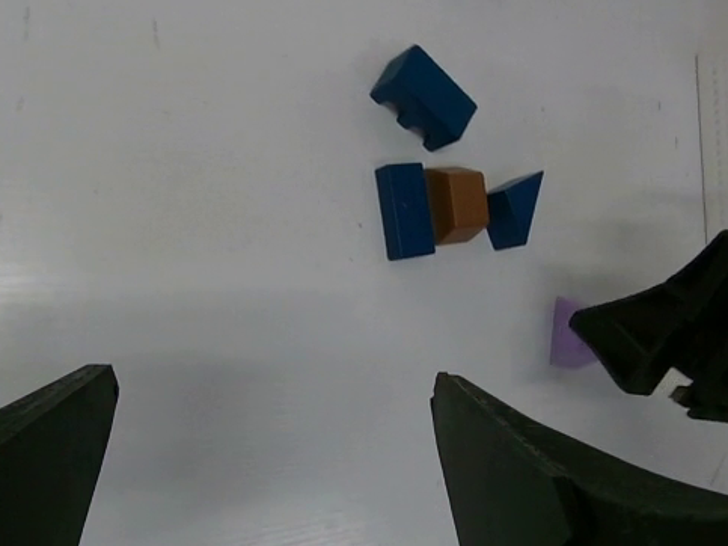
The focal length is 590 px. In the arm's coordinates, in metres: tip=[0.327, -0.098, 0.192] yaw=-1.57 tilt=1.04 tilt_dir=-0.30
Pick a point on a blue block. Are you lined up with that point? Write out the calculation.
Blue block: at (425, 98)
Going straight down, the gripper lands at: (129, 373)
Offset right in the picture ≈ 0.164 m
Offset up in the picture ≈ 0.169 m
Picture right, in the arm's axes = (cos(yaw), sin(yaw)) = (cos(-1.57), sin(-1.57)) = (0.001, -1.000)
Picture up, in the arm's axes = (-sin(yaw), cos(yaw)) = (1.000, 0.001)
Move = offset right * picture right + offset up * picture up = 0.164 * (0.001, -1.000) + 0.169 * (1.000, 0.001) = (0.169, -0.164) m
Target = tip + move = (0.327, -0.098) + (0.169, -0.164) = (0.496, -0.262) m
Length of the move = sqrt(0.169^2 + (-0.164)^2) = 0.235 m
Lined up (within 0.02 m)? 0.235 >= 0.02, so no
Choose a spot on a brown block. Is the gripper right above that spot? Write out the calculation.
Brown block: at (455, 189)
Going straight down, the gripper lands at: (129, 373)
Offset right in the picture ≈ 0.194 m
Offset up in the picture ≈ 0.119 m
Picture right, in the arm's axes = (cos(yaw), sin(yaw)) = (cos(-1.57), sin(-1.57)) = (0.001, -1.000)
Picture up, in the arm's axes = (-sin(yaw), cos(yaw)) = (1.000, 0.001)
Move = offset right * picture right + offset up * picture up = 0.194 * (0.001, -1.000) + 0.119 * (1.000, 0.001) = (0.119, -0.194) m
Target = tip + move = (0.327, -0.098) + (0.119, -0.194) = (0.446, -0.292) m
Length of the move = sqrt(0.119^2 + (-0.194)^2) = 0.228 m
Lined up (within 0.02 m)? 0.228 >= 0.02, so no
